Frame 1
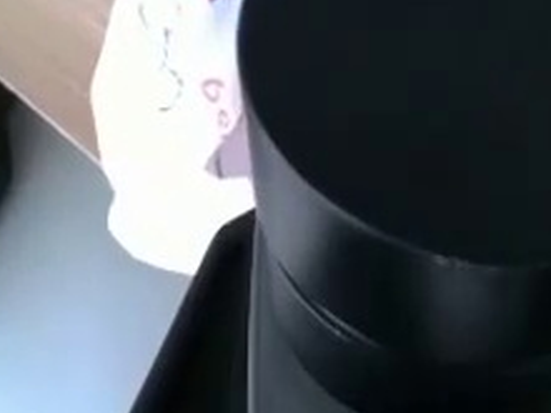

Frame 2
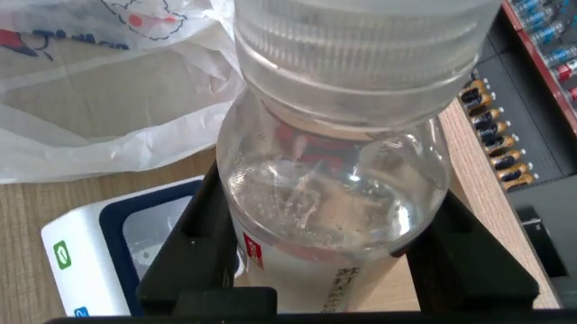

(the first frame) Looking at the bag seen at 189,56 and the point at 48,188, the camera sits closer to the bag seen at 189,56.
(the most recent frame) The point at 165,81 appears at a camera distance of 1 foot.
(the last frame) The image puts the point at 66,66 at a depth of 1 foot.
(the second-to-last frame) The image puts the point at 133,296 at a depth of 5 feet.
